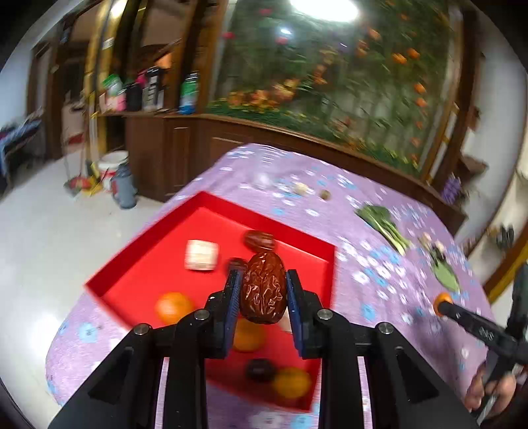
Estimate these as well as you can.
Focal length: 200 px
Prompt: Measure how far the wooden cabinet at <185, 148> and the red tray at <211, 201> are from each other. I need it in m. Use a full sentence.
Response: A straight line from the wooden cabinet at <185, 148> to the red tray at <211, 201> would be 1.277 meters long.

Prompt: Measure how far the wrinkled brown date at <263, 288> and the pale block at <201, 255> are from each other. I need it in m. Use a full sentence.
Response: A straight line from the wrinkled brown date at <263, 288> to the pale block at <201, 255> would be 0.130 meters long.

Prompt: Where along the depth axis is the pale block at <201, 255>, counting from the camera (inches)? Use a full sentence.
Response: In this image, the depth of the pale block at <201, 255> is roughly 8.6 inches.

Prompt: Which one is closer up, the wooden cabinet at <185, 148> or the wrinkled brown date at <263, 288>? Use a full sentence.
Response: Looking at the wooden cabinet at <185, 148> and the wrinkled brown date at <263, 288>, the camera sits closer to the wrinkled brown date.

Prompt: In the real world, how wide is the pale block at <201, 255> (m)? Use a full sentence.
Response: From the image, the width of the pale block at <201, 255> is estimated at 0.038 meters.

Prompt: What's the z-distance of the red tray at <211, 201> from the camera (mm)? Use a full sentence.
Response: Seen from the camera, the red tray at <211, 201> lies at a depth of 321 millimeters.

